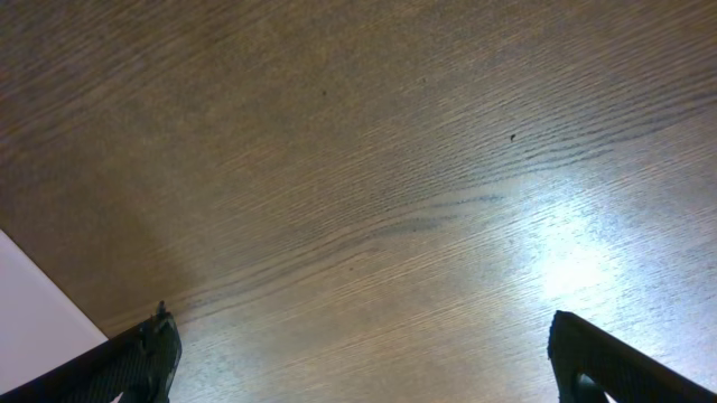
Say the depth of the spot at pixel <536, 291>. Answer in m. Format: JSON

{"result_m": 0.285}

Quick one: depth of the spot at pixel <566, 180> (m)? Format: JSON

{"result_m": 0.252}

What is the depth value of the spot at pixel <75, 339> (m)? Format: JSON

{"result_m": 0.304}

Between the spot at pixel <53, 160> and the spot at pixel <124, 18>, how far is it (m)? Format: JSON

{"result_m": 0.113}

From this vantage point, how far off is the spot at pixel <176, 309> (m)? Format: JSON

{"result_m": 0.293}

